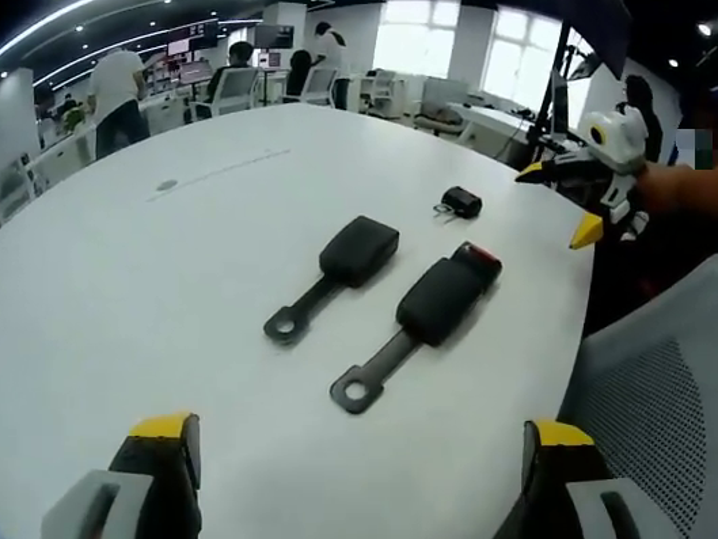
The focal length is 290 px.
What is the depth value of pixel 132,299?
21.8 cm
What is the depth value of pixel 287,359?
20.1 cm
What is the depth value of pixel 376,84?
318.2 cm
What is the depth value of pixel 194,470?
6.7 cm
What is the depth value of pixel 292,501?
12.5 cm
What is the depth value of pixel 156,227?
30.5 cm
